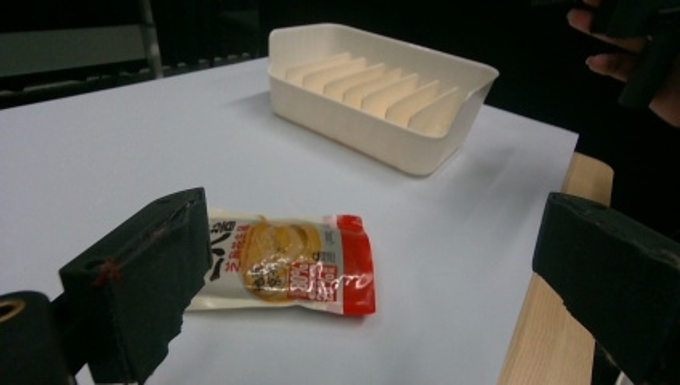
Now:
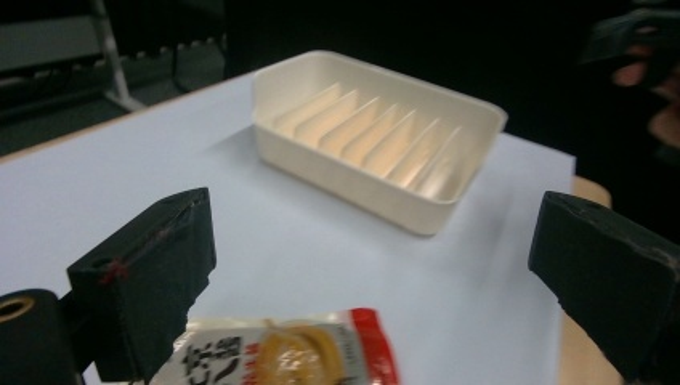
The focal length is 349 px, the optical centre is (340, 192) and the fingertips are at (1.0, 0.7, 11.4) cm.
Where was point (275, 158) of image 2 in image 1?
[285, 109]
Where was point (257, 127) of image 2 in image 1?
[270, 80]
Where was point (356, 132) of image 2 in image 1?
[360, 81]
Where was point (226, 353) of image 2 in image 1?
[222, 230]
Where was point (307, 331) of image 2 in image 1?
[294, 223]
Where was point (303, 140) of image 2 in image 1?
[311, 88]
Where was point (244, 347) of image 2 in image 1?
[236, 227]
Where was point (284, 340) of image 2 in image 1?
[272, 225]
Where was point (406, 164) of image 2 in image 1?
[403, 105]
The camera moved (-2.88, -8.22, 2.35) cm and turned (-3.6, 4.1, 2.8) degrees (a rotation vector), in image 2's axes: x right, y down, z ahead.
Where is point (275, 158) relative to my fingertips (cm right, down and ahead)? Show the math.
In image 1: (285, 109)
Lens distortion: small
Corrected for the turn = (285, 109) rotated by (3.6, -4.1, -2.8) degrees = (253, 88)
Shift in y = 88 − 158 = -70 px
Pixels from centre = 88 − 192 = -104 px
Depth = (focal length × move down − pixels from centre × move ahead) ÷ shift = (349 × (-8.22) − (-104) × 2.35) ÷ (-70) = (-2868.78 − (-244.4)) ÷ (-70) = -2624.38 ÷ (-70) = 37.5 cm
Right of the camera = (x − centre x) × depth ÷ focal length = (275 − 340) × 37.5 ÷ 349 = -7.0 cm
Down from the camera = (y − centre y) × depth ÷ focal length = (158 − 192) × 37.5 ÷ 349 = -3.7 cm
Offset = (right, down, depth) − fingertips = (-7.0, -3.7, 37.5) − (1.0, 0.7, 11.4) = (-8.0, -4.4, 26.1) cm
If I closed now, would that point be between the fingertips? no
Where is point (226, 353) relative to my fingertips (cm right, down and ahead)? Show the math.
In image 1: (222, 230)
Lens distortion: small
Corrected for the turn = (222, 230) rotated by (3.6, -4.1, -2.8) degrees = (196, 215)
Shift in y = 215 − 353 = -138 px
Pixels from centre = 215 − 192 = 23 px
Depth = (focal length × move down − pixels from centre × move ahead) ÷ shift = (349 × (-8.22) − 23 × 2.35) ÷ (-138) = (-2868.78 − 54.05) ÷ (-138) = -2922.83 ÷ (-138) = 21.2 cm
Right of the camera = (x − centre x) × depth ÷ focal length = (226 − 340) × 21.2 ÷ 349 = -6.9 cm
Down from the camera = (y − centre y) × depth ÷ focal length = (353 − 192) × 21.2 ÷ 349 = 9.8 cm
Offset = (right, down, depth) − fingertips = (-6.9, 9.8, 21.2) − (1.0, 0.7, 11.4) = (-7.9, 9.1, 9.8) cm
If I closed now, would that point be between the fingertips? no
